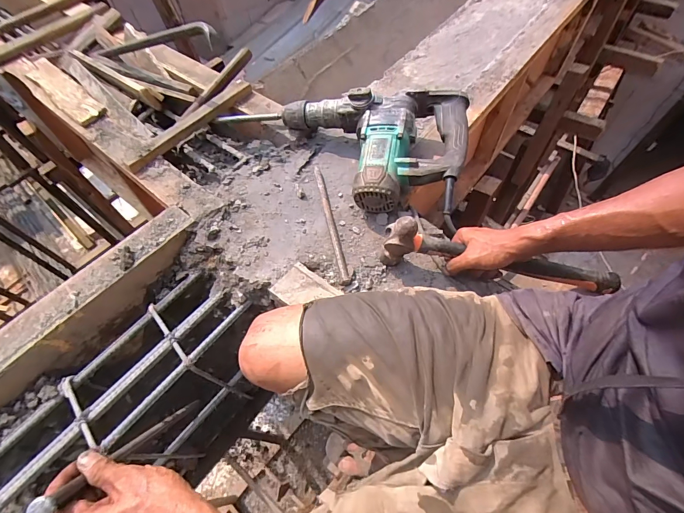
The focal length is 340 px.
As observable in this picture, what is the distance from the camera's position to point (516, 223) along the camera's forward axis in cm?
232.1

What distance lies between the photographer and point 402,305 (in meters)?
0.41

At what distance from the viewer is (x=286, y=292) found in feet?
1.79

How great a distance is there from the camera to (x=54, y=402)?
1.699ft

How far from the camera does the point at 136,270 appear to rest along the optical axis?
58.4cm

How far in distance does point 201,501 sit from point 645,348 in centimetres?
38.6

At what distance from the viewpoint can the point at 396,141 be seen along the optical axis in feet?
1.95

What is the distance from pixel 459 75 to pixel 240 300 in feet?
2.37

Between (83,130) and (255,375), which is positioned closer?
(255,375)

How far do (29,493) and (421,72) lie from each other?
1.08 metres

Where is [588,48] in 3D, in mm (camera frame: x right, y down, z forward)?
(1077, -908, 1506)

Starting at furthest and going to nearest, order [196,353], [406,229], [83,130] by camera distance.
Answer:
[83,130]
[196,353]
[406,229]

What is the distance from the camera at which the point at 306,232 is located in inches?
24.37

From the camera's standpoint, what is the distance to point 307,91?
102.2 centimetres

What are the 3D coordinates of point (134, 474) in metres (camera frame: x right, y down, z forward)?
(-0.189, 0.198, 0.313)

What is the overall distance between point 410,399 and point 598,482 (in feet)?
0.55

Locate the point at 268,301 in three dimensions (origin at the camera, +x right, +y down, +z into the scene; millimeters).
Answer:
(-124, 76, 584)

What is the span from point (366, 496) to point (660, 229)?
44.8 centimetres

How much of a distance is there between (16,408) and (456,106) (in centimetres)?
85.1

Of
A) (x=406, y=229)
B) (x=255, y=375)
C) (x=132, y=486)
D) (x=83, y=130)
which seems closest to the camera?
(x=132, y=486)

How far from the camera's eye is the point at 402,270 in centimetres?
58.1

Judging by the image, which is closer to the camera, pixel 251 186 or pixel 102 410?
pixel 102 410

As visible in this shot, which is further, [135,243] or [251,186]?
[251,186]
